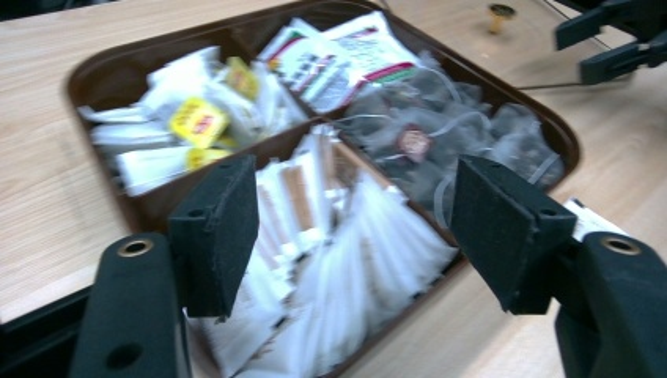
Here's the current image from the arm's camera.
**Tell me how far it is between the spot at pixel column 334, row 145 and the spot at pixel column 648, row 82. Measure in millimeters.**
415 millimeters

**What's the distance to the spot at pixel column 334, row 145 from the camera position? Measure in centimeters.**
20.6 centimeters

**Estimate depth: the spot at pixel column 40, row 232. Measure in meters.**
0.214 meters

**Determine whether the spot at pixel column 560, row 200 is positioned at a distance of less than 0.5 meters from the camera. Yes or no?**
yes

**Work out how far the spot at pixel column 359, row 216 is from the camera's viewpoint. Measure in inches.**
6.9 inches

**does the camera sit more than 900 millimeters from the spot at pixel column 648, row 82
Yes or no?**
no

